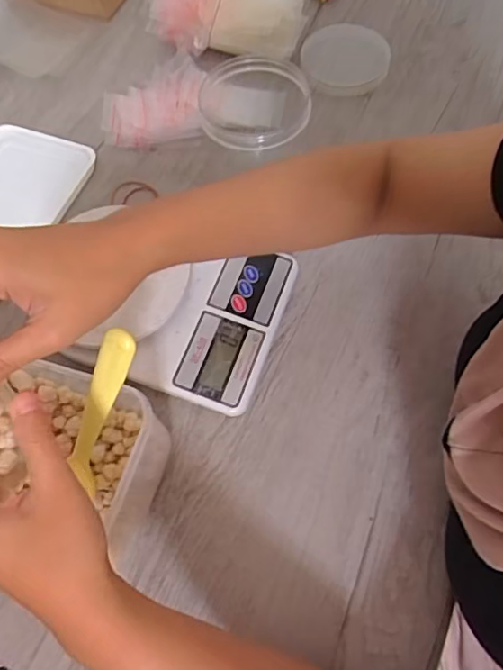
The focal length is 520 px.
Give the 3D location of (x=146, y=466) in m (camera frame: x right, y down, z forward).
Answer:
(-0.077, 0.096, 0.386)

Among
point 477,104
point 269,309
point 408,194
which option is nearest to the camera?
point 408,194

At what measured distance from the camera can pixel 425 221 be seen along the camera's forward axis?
361 millimetres

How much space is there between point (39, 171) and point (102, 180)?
0.229 ft

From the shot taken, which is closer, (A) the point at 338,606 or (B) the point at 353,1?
(A) the point at 338,606

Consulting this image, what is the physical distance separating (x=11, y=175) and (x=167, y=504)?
381 mm

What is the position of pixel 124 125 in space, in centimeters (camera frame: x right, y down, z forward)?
(-13.4, -22.1, 54.3)

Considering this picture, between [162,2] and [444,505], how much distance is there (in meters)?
0.579

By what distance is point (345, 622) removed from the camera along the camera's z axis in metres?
0.361

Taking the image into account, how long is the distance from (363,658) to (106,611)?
0.624 feet

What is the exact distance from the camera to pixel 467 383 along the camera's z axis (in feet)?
1.066

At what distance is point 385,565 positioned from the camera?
0.372 metres

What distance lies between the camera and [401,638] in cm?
35.2

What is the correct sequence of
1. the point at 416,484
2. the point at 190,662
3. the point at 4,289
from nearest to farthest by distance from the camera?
1. the point at 4,289
2. the point at 190,662
3. the point at 416,484

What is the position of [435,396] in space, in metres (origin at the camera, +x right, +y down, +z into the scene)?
(0.149, 0.049, 0.414)

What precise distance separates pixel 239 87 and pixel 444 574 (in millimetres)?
507

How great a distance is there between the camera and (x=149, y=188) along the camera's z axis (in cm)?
53.0

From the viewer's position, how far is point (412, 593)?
36.2 cm

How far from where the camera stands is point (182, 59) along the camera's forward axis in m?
0.549

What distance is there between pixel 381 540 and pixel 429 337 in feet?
0.558

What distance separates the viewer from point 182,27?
0.577 metres

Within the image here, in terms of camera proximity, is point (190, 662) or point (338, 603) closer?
point (190, 662)

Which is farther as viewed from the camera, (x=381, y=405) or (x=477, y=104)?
(x=477, y=104)
